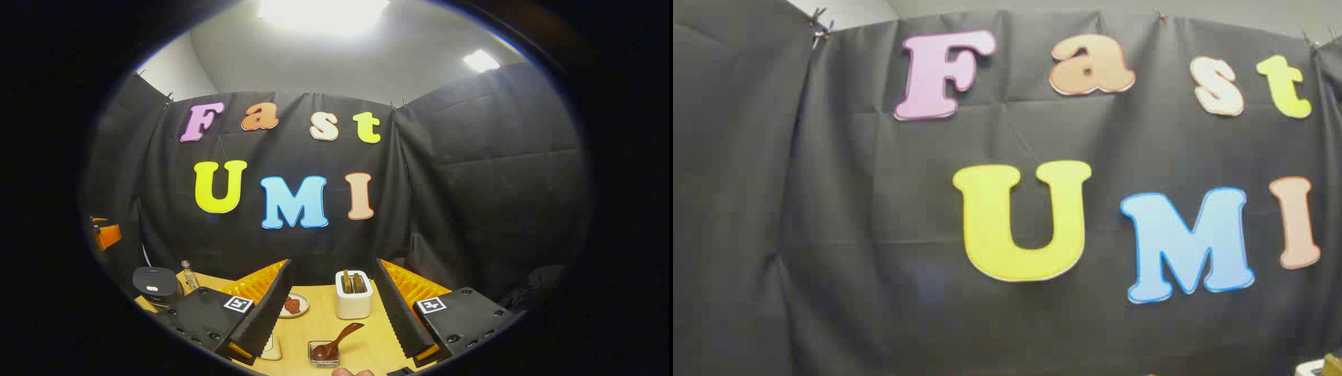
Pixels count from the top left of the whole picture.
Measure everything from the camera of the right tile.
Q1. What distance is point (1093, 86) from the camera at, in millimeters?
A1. 965 mm

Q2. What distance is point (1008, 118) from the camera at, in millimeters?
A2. 962 mm

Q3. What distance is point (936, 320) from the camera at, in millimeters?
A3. 850 mm

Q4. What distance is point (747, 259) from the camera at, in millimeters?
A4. 758 mm

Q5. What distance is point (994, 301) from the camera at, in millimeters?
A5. 855 mm

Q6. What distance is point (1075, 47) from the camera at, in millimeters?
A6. 989 mm

